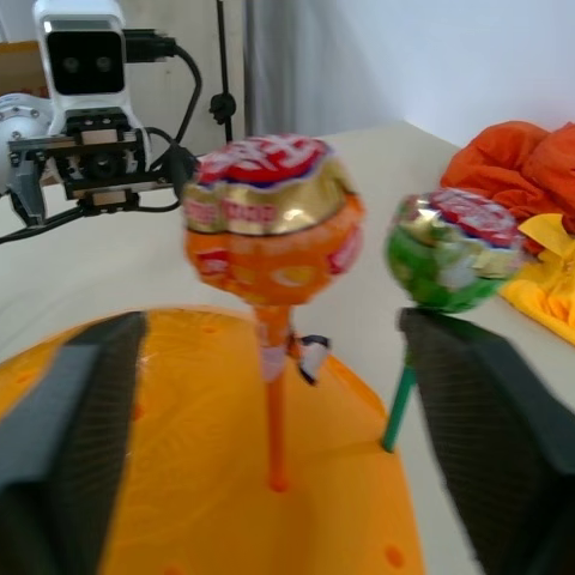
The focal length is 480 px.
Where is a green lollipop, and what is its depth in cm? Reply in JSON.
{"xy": [452, 249], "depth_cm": 10.1}
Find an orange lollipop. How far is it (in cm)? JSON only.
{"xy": [272, 222], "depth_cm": 9.1}
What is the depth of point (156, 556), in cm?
10.1
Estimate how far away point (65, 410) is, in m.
0.066
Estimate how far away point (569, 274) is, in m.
0.492
